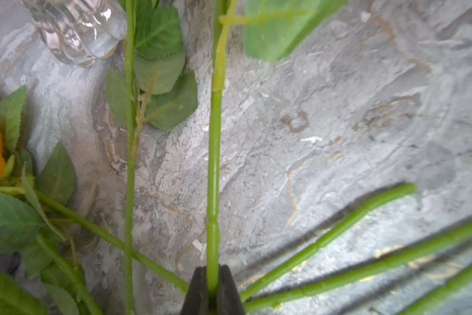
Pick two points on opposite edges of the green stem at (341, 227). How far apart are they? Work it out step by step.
Physical size ≈ 11.3 cm
Edges: (247, 287), (411, 183)
Size in the image = √((411 - 247)² + (287 - 183)²) = 194 px
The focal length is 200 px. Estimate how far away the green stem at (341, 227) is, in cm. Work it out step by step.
Depth = focal length × physical size / size in the image = 200 × 11.3 / 194 = 11.6 cm
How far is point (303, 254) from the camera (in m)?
0.12
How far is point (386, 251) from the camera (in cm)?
11.6
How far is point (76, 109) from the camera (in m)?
0.16
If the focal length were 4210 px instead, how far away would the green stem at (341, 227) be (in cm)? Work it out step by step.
Depth = focal length × physical size / size in the image = 4210 × 11.3 / 194 = 245.2 cm
